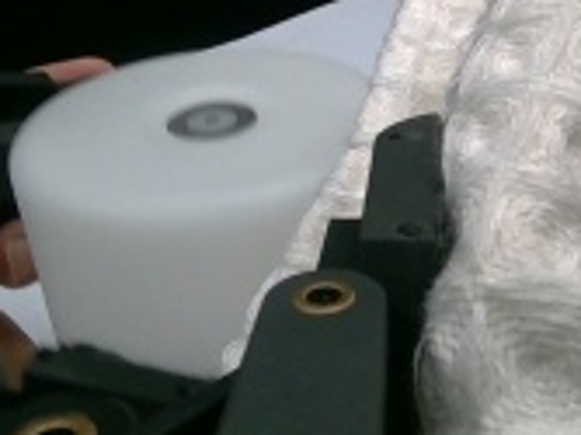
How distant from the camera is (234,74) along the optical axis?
0.642 feet

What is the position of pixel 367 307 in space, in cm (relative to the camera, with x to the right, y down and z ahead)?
(0.7, 0.8, 7.0)

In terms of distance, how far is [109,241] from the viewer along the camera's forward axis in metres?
0.155

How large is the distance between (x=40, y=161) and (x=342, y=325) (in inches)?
4.44

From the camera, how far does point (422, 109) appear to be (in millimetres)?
118

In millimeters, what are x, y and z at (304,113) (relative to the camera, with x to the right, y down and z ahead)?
(4, -25, 179)

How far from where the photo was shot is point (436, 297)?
76mm

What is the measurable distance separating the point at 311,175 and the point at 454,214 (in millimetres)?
80

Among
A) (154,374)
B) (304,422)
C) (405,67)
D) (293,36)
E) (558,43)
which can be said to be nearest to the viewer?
(304,422)

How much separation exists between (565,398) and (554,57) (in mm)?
37

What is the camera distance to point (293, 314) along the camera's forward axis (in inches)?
2.78

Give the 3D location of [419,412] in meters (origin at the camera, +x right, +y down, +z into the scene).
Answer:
(0.013, 0.020, 0.077)

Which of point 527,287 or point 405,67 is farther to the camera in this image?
point 405,67

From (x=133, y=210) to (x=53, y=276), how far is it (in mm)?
28

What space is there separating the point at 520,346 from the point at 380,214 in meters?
0.020

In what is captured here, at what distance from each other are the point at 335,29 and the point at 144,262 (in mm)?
432

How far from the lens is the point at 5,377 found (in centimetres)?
15.2

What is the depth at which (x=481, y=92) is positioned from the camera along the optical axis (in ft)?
0.274

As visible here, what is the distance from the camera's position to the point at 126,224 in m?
0.152

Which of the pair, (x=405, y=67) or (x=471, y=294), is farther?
(x=405, y=67)

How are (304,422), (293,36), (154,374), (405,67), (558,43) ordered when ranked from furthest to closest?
(293,36), (154,374), (405,67), (558,43), (304,422)

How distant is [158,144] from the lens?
0.167m

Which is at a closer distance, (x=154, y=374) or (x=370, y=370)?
(x=370, y=370)
